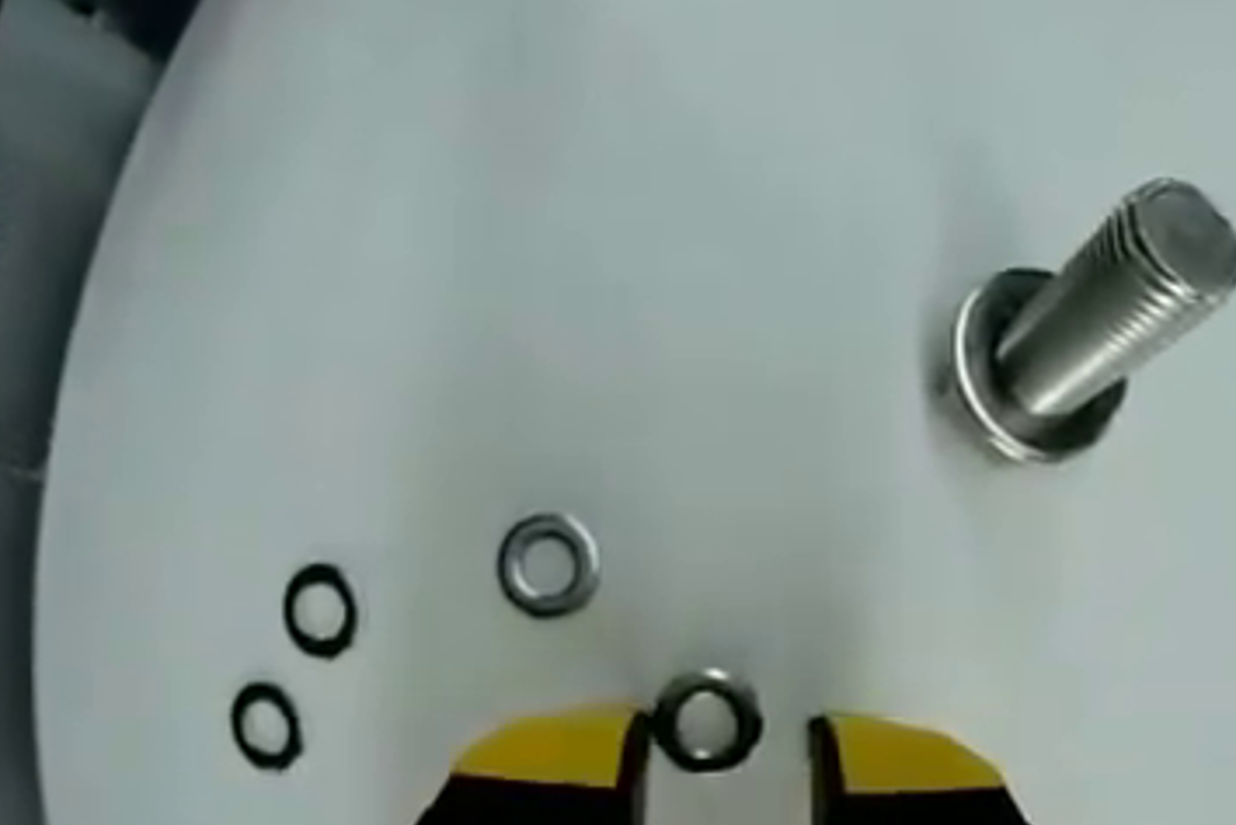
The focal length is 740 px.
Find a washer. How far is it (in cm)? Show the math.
Position in the image: (544, 530)
Edge pixels: (548, 513), (548, 617)
Span in the image = 617 - 513 = 104 px
Physical span ≈ 1.9 cm
Distance from the camera = focal length * physical span / span in the image = 740 * 1.9 / 104 = 13.5 cm
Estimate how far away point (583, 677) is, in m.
0.12
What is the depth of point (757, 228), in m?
0.15
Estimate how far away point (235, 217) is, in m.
0.16
